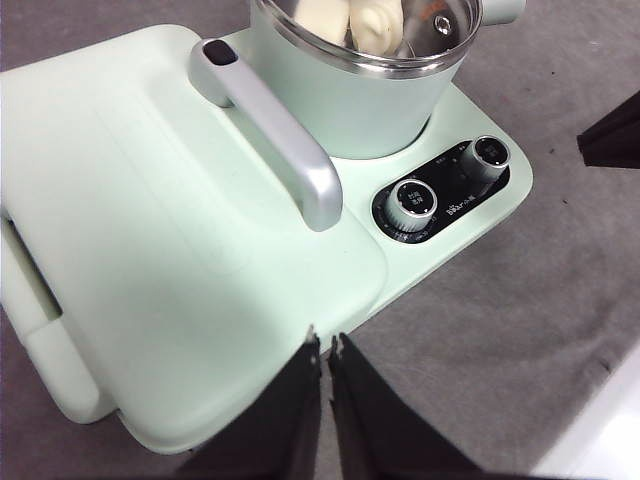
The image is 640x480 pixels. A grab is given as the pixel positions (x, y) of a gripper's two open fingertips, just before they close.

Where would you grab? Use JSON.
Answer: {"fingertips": [[240, 178], [317, 135]]}

